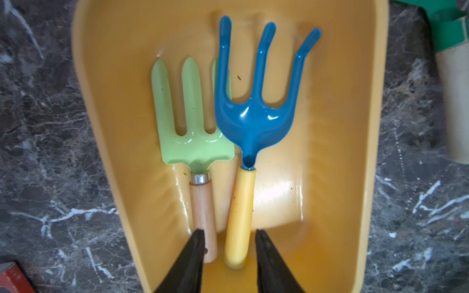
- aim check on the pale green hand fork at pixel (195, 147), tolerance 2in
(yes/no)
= yes
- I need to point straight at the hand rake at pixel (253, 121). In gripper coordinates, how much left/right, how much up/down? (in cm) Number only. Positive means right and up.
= [+2.2, +4.1]
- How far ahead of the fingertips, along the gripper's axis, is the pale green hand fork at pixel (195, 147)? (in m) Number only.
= 0.080
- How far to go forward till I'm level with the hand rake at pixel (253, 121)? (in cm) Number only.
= 7.5
